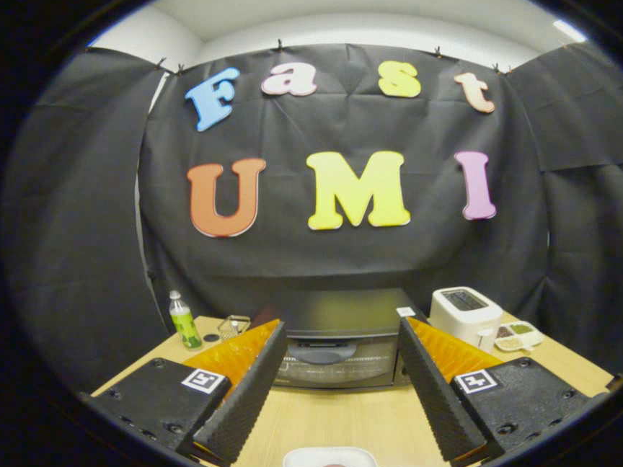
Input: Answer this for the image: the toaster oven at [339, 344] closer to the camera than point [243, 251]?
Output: yep
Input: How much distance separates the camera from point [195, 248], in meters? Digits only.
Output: 0.771
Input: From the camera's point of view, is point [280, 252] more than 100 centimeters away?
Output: nope
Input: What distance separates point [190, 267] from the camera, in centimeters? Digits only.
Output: 77.2
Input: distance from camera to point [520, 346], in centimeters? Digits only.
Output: 32.2
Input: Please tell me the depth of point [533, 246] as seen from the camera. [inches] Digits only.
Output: 25.8
